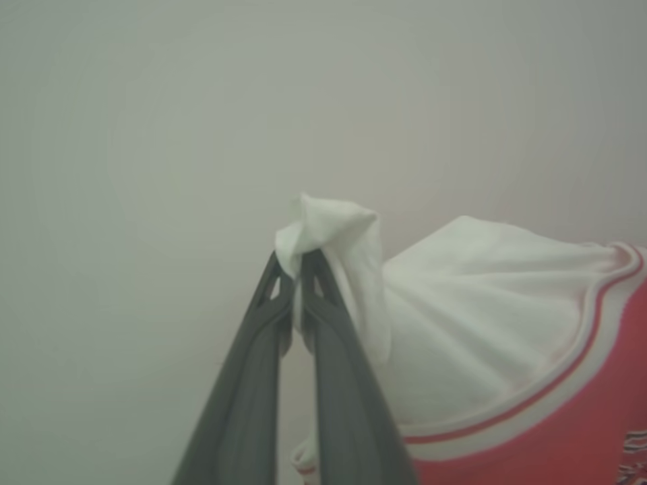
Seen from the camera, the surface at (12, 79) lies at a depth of 24.6 cm.
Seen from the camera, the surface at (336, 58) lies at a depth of 30.5 cm.
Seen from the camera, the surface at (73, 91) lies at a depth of 25.9 cm.
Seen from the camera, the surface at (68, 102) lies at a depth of 25.9 cm.
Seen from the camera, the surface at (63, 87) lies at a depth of 25.7 cm.
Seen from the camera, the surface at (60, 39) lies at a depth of 25.1 cm.
